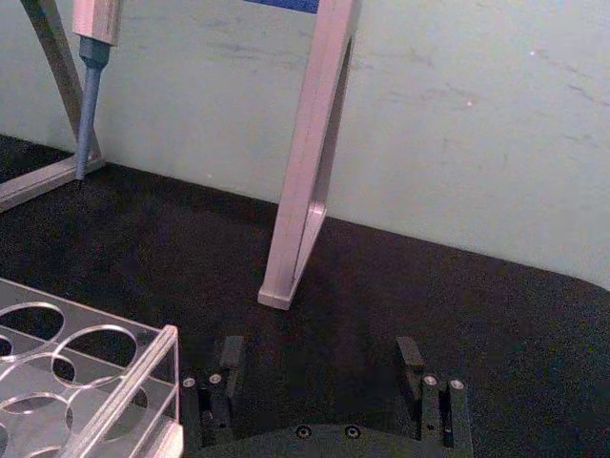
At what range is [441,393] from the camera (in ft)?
0.452

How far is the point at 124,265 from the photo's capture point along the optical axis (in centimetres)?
30.9

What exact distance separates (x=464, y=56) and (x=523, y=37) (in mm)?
49

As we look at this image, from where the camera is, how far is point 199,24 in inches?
15.12

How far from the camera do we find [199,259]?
0.334 metres

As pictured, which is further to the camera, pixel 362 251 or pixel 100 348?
pixel 362 251

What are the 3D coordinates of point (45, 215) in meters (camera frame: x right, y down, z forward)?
(-0.244, -0.013, 0.352)

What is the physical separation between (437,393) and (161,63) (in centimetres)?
42.0

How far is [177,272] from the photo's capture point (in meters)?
0.313

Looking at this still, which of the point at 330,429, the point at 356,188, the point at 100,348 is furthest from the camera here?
the point at 356,188

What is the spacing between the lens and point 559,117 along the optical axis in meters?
0.354

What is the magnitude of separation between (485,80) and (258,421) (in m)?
0.348

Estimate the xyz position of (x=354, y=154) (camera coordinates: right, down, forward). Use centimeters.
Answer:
(5.6, -8.2, 41.0)

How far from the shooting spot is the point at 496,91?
35.4 centimetres

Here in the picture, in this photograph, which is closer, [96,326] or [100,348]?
[96,326]

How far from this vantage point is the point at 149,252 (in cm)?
33.1

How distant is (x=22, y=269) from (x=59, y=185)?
145mm

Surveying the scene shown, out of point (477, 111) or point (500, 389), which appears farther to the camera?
point (477, 111)

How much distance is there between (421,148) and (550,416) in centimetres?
25.8

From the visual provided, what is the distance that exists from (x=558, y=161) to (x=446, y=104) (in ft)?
0.415

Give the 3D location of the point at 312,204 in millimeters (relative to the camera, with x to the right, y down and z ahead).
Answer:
(10, -27, 410)

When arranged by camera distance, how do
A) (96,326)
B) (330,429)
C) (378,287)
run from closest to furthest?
(330,429) → (96,326) → (378,287)

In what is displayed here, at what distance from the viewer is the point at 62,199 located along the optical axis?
38.0 cm
